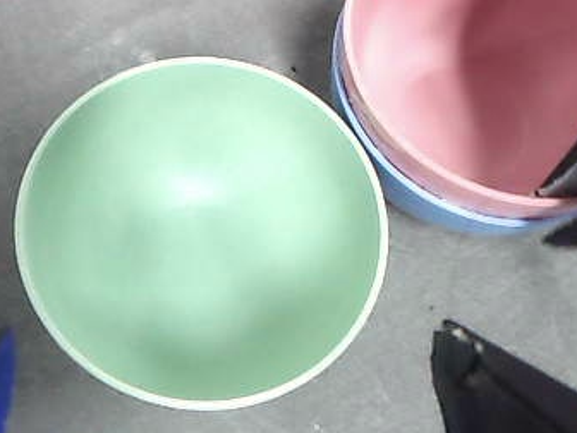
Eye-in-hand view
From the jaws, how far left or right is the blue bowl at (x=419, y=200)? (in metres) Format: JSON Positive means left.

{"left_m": -0.085}

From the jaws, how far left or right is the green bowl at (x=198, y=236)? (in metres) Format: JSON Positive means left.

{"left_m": 0.014}

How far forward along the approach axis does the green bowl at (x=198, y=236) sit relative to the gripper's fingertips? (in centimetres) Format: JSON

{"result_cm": 24.7}

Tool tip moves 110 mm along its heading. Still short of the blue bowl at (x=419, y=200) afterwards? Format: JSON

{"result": true}

